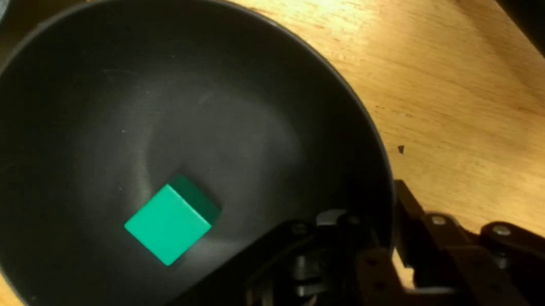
| the green cube at (167, 223) distance from lens | 18.4 cm. |
| the green cube at (167, 223) width | 3.8 cm. |
